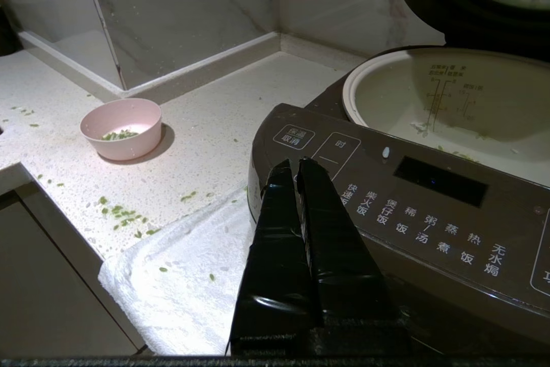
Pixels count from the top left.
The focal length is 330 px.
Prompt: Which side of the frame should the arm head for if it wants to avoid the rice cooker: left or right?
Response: left

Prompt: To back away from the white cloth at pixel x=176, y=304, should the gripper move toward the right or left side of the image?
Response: right

